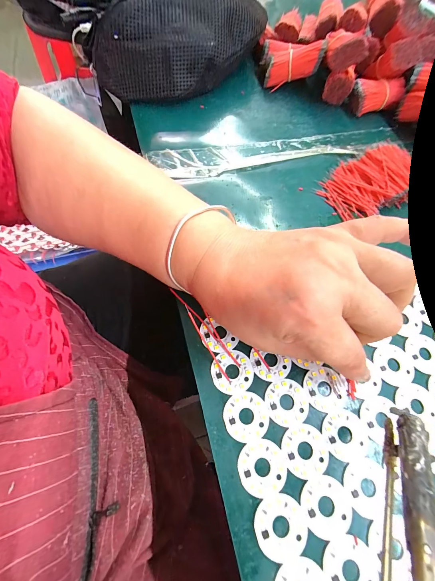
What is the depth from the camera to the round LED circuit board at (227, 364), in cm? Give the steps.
Edge pixels: (233, 350), (233, 395)
Actual size parallel to the image plane: about 3.3 cm
Size in the image = 395 - 350 = 45 px
Focal length: about 260 px
Depth = focal length * actual size / size in the image = 260 * 3.3 / 45 = 19.1 cm
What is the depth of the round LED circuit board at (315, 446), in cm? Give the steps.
Edge pixels: (305, 424), (305, 480)
Actual size parallel to the image plane: about 3.7 cm
Size in the image = 480 - 424 = 56 px
Depth = focal length * actual size / size in the image = 260 * 3.7 / 56 = 17.2 cm
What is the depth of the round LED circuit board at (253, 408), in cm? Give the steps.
Edge pixels: (246, 391), (246, 443)
Actual size parallel to the image plane: about 3.6 cm
Size in the image = 443 - 391 = 52 px
Depth = focal length * actual size / size in the image = 260 * 3.6 / 52 = 18.0 cm
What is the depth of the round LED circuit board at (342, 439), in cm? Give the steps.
Edge pixels: (345, 410), (345, 462)
Actual size parallel to the image plane: about 3.6 cm
Size in the image = 462 - 410 = 52 px
Depth = focal length * actual size / size in the image = 260 * 3.6 / 52 = 18.0 cm
